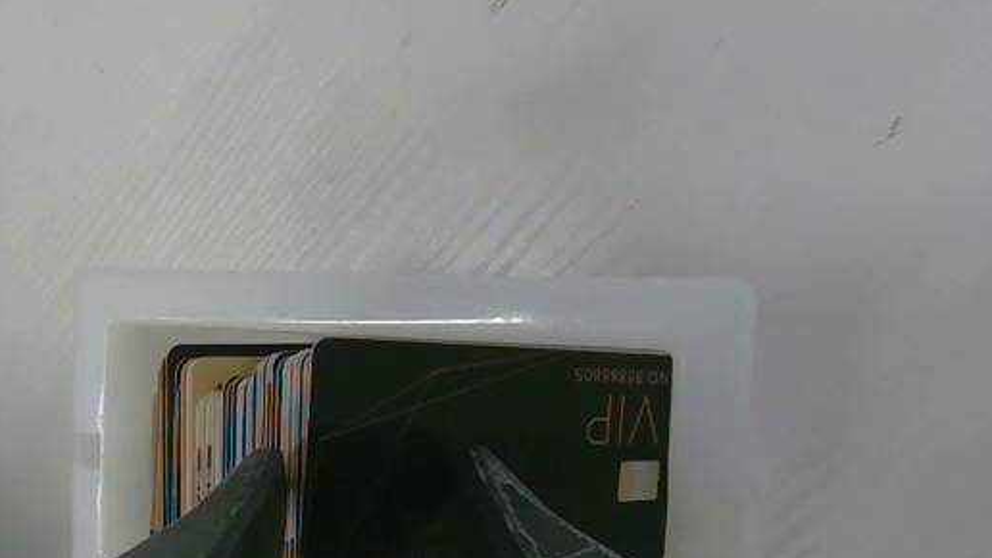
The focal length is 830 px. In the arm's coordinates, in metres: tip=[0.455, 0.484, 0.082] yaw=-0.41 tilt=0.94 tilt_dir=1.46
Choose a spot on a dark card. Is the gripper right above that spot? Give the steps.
Dark card: at (564, 408)
Where the gripper would land: (367, 462)
Gap right in the picture: about 0.032 m
Gap up in the picture: about 0.009 m
Picture right, in the arm's axes = (cos(yaw), sin(yaw)) = (cos(-0.41), sin(-0.41)) = (0.917, -0.399)
Picture up, in the arm's axes = (-sin(yaw), cos(yaw)) = (0.399, 0.917)
Move = gap right * picture right + gap up * picture up = 0.032 * (0.917, -0.399) + 0.009 * (0.399, 0.917) = (0.033, -0.005) m
Target = tip + move = (0.455, 0.484) + (0.033, -0.005) = (0.488, 0.479) m
Length of the move = sqrt(0.033^2 + (-0.005)^2) = 0.033 m
Lined up (within 0.02 m)? 0.033 >= 0.02, so no
